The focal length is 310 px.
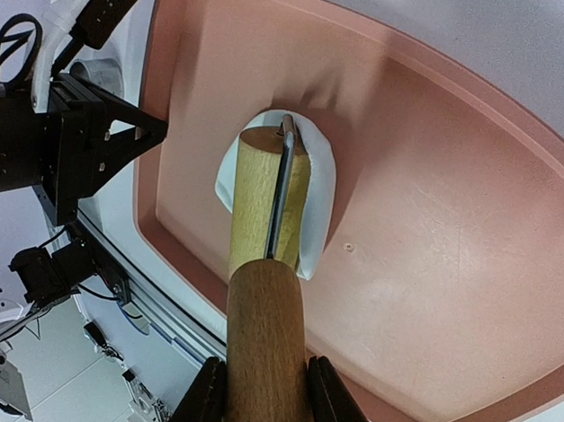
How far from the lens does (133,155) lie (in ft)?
0.630

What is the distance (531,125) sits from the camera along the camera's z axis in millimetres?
97

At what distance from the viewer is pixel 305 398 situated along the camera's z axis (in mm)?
72

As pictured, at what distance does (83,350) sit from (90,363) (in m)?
0.093

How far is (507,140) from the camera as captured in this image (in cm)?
10.5

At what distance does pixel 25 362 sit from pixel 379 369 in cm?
161.1

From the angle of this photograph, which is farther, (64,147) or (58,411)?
(58,411)

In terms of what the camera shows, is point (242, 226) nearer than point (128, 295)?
Yes

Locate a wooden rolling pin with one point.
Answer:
(265, 329)

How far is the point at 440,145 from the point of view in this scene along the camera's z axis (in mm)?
123

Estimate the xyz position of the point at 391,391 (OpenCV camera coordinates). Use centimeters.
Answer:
(8.4, 13.7, 19.8)

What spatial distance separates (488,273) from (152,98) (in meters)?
0.226

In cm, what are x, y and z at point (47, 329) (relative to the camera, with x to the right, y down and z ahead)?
(-108.5, 55.4, 107.8)

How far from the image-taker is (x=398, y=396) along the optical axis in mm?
196

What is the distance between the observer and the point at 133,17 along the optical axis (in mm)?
182

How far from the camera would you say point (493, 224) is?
0.399 ft

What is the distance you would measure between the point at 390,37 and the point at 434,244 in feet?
0.328

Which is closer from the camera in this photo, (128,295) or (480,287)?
(480,287)
